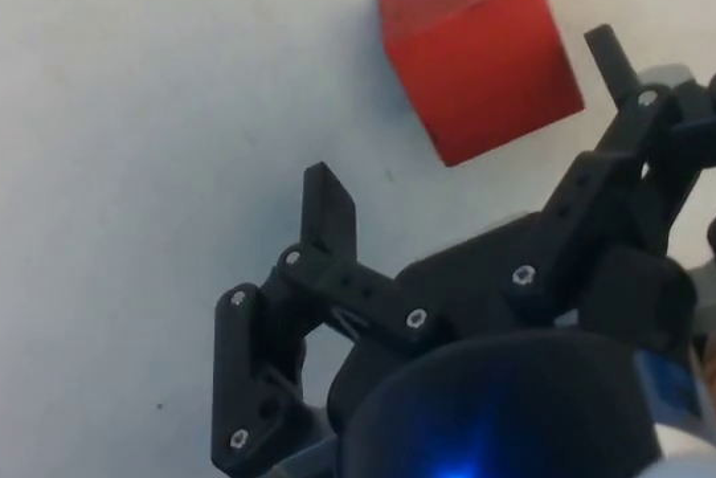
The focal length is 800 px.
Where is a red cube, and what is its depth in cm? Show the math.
Pixel: (474, 48)
Opposite edges: (402, 80), (551, 15)
Apparent size = √((551 − 402)² + (80 − 15)²) = 163 px
True size ≈ 4.7 cm
Distance = focal length × true size / apparent size = 800 × 4.7 / 163 = 23.1 cm
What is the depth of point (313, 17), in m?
0.29
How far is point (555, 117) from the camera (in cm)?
25.3
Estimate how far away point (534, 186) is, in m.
0.33
